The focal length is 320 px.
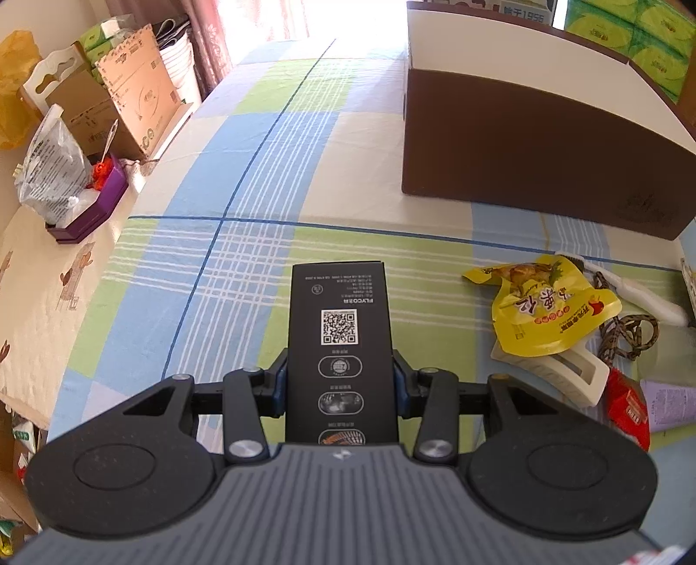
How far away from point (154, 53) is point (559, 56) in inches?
48.43

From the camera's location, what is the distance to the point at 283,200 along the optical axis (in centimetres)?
28.2

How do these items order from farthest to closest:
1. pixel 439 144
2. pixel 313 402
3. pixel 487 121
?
pixel 439 144 > pixel 487 121 > pixel 313 402

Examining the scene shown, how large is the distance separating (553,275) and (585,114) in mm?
118

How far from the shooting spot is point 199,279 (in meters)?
0.249

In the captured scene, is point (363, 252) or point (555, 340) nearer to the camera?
point (555, 340)

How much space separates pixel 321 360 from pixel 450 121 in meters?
0.178

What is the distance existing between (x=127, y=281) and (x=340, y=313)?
0.769 feet

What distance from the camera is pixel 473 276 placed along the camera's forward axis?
0.223 meters

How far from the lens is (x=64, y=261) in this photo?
2.125 feet

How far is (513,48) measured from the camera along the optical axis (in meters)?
0.303

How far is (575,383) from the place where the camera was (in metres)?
0.155

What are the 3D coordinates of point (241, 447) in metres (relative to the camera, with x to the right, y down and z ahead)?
(-0.022, 0.037, 0.061)

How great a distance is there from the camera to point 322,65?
417 millimetres

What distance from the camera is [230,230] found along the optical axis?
27.1 centimetres

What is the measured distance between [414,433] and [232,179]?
277 millimetres

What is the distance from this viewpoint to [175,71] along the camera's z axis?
0.990m

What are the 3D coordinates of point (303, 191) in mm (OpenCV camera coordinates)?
(-35, -77, 285)

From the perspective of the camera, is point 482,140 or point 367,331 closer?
point 367,331

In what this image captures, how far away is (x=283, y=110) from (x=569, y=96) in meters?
0.409

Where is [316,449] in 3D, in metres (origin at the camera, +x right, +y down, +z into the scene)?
(-0.005, 0.036, 0.060)

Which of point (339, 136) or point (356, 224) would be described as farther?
point (339, 136)

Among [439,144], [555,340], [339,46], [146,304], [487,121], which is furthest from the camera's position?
[339,46]
